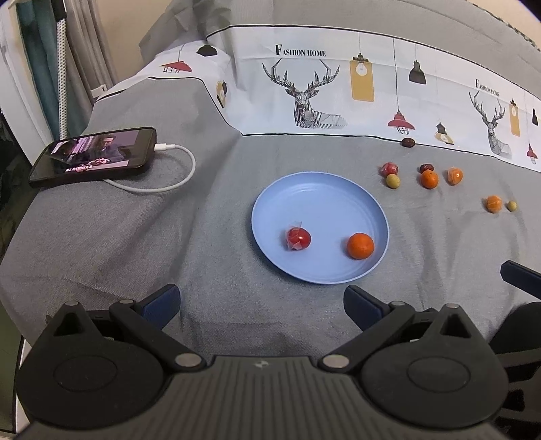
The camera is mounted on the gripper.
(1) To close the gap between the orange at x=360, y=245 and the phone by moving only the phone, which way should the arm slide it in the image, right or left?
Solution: right
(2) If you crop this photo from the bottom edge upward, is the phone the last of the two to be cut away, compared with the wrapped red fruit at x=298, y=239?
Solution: yes
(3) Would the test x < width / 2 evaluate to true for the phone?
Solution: yes
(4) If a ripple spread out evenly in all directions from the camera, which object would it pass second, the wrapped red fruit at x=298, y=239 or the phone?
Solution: the wrapped red fruit
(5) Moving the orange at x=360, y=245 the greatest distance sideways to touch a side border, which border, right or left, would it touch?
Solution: left
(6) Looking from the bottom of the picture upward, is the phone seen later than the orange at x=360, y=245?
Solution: yes
